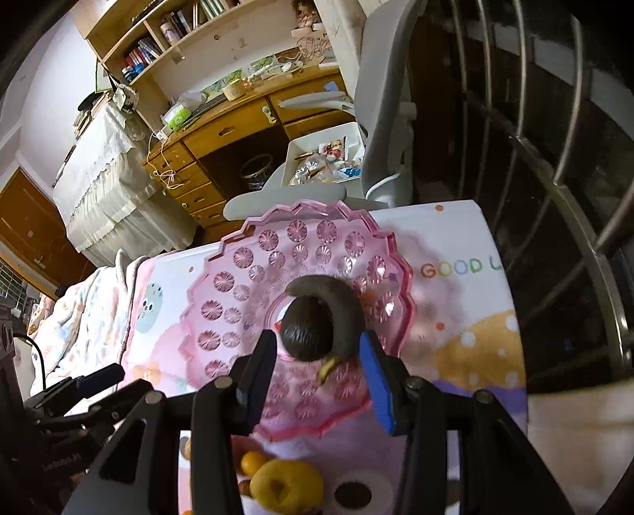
**How far is point (134,192) from point (414,218) (cm)?**
147.4 cm

**Say the depth of point (310,250). (in cm)**
31.2 cm

**What depth does the camera see point (335,417) at (cm)?**
16.7 cm

**Please report the distance between the lens and point (442,242). (in cm)**
28.2 cm

**What distance separates point (414,218) from the camera (cm)?**
31.3 cm

**Distance from point (138,120) to point (310,250) (cm)?**
152.8 cm

**What depth would a depth sensor at the camera report for point (467,286) (cm)?**
24.4 cm

**how far point (467,286) from point (335,417)
(in cm)**
20.3 cm

